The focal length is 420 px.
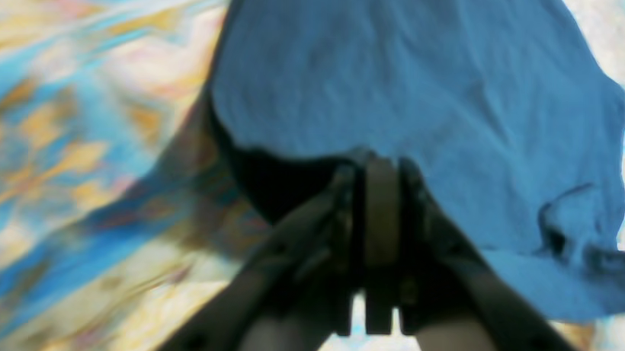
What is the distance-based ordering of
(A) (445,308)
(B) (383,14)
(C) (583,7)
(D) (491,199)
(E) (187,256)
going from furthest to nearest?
(C) (583,7)
(D) (491,199)
(B) (383,14)
(E) (187,256)
(A) (445,308)

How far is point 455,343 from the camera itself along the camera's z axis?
0.237 ft

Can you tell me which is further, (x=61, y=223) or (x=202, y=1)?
(x=202, y=1)

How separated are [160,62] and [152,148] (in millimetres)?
41

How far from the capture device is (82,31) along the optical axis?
7.87 inches

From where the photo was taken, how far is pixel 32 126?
18.6 centimetres

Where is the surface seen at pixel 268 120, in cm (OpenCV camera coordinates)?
(-2.2, -2.9, 23.6)

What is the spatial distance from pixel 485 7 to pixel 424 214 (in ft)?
1.08

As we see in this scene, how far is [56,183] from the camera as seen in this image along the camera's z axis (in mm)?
187

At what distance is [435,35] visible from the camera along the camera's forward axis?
1.017 ft

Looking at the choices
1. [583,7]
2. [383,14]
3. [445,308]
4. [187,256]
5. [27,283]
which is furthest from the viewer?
[583,7]

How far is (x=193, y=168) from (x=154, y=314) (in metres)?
0.07

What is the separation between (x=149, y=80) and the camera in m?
0.21

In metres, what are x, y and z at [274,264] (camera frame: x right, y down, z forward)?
(-0.007, 0.017, 0.081)

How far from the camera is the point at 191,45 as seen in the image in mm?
225

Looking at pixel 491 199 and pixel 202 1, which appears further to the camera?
pixel 491 199

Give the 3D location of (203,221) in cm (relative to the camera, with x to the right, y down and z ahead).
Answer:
(-5.3, 2.4, 21.7)

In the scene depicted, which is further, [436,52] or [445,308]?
[436,52]

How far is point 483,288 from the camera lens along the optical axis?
68 mm

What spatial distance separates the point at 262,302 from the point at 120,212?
5.82 inches

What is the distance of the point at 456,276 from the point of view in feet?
0.24

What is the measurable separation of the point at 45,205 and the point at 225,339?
6.02 inches

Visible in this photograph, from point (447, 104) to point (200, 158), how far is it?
0.19 m
